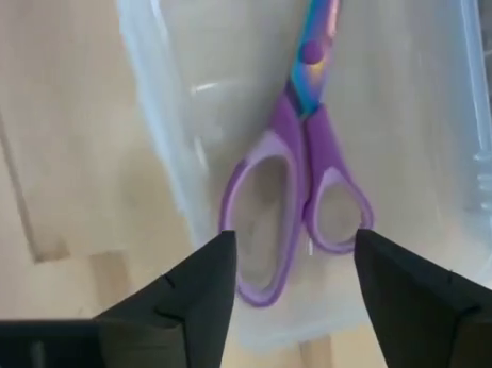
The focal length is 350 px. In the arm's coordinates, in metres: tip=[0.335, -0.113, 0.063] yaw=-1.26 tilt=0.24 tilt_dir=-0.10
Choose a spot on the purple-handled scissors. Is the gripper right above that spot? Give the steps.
Purple-handled scissors: at (298, 182)
Spot straight below the gripper: (279, 208)
Error right in the image ≈ 0.010 m
Error up in the image ≈ 0.015 m
Image right, in the arm's axes = (cos(yaw), sin(yaw)) = (cos(-1.26), sin(-1.26)) = (0.306, -0.952)
Image up, in the arm's axes = (-sin(yaw), cos(yaw)) = (0.952, 0.306)
Move = error right · image right + error up · image up = 0.010 · (0.306, -0.952) + 0.015 · (0.952, 0.306) = (0.017, -0.005) m
Goal = tip + move = (0.335, -0.113) + (0.017, -0.005) = (0.352, -0.118) m
Distance to move = √(0.017² + (-0.005)²) = 0.018 m
Lined up (within 0.02 m)? 0.018 < 0.02, so yes
